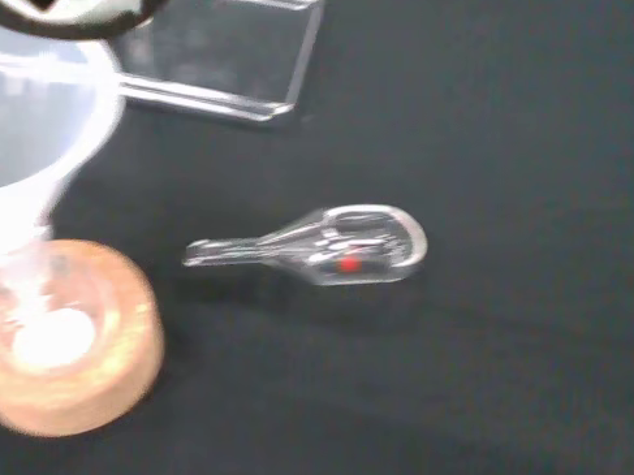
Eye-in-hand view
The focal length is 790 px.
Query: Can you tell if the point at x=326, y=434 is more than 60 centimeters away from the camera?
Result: no
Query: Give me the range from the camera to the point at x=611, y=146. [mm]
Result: approx. 430 millimeters
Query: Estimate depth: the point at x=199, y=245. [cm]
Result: approx. 36.1 centimeters
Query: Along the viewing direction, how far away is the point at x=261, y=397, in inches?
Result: approx. 13.2 inches
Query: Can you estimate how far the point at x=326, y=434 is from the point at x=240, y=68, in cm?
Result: approx. 21.8 centimeters
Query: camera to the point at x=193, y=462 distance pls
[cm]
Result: approx. 31.8 centimeters
